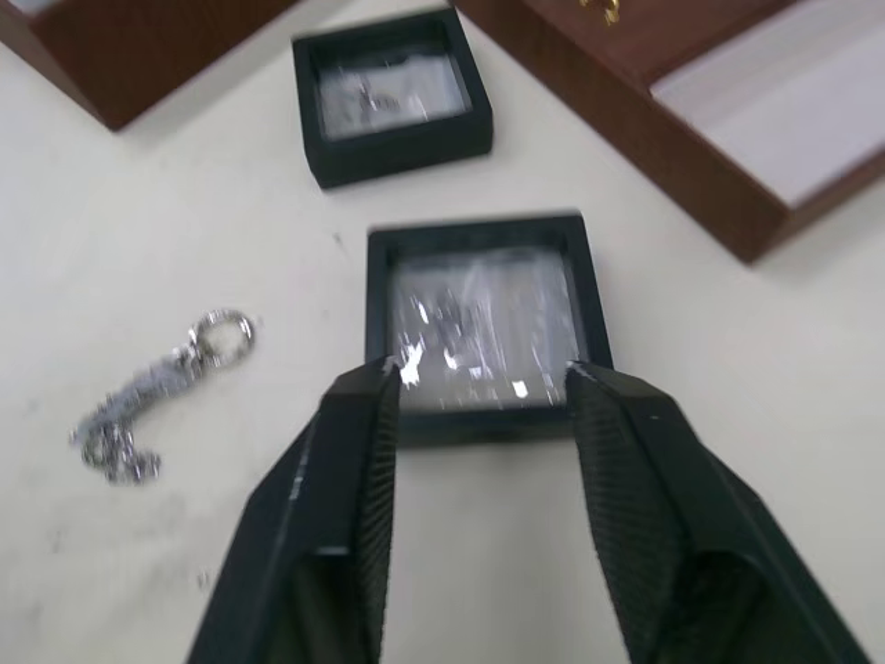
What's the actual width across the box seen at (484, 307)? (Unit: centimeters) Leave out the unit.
6.6
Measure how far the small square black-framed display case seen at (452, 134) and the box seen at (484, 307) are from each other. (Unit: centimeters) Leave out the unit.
6.5
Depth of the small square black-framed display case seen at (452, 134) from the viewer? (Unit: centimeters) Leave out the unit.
18.7
